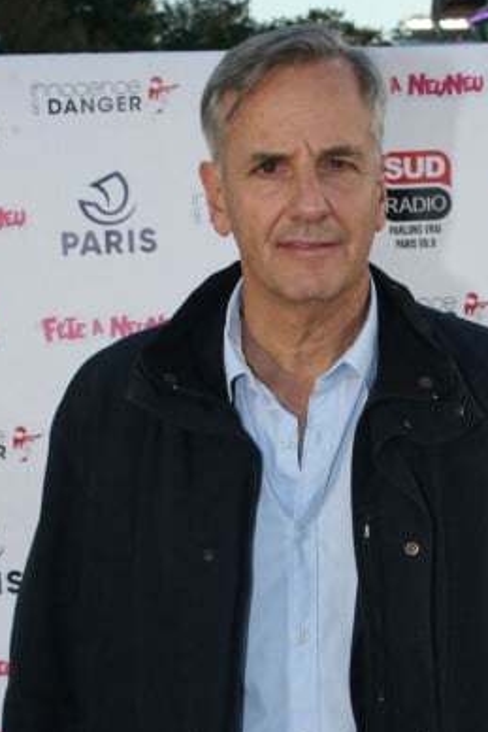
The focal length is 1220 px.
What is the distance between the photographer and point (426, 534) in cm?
167

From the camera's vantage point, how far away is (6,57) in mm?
3072

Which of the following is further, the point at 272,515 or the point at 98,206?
the point at 98,206

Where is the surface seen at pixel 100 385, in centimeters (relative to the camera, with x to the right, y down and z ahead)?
(-22, 3, 188)

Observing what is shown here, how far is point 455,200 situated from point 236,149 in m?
1.42

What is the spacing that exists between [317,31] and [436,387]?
55cm

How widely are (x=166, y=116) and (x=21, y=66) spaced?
372 mm

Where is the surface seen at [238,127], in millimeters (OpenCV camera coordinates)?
(-8, -347, 1825)

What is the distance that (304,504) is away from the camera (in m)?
1.73

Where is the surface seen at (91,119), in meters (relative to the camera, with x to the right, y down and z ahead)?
(-0.38, -0.61, 3.10)

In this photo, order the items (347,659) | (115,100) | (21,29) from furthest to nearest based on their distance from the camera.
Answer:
(21,29) > (115,100) > (347,659)

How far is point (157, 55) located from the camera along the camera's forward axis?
3068mm

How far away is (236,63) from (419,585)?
80 cm

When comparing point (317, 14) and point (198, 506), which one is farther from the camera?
point (317, 14)

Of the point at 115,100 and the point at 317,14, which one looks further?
the point at 317,14

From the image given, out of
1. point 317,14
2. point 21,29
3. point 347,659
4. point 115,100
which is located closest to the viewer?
point 347,659

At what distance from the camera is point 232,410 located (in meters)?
1.75

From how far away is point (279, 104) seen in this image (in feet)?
5.87

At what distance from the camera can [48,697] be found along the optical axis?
188cm

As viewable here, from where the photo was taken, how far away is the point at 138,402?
177 centimetres

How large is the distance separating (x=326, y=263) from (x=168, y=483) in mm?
390

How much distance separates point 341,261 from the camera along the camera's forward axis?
1.78m

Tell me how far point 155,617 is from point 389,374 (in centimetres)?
49
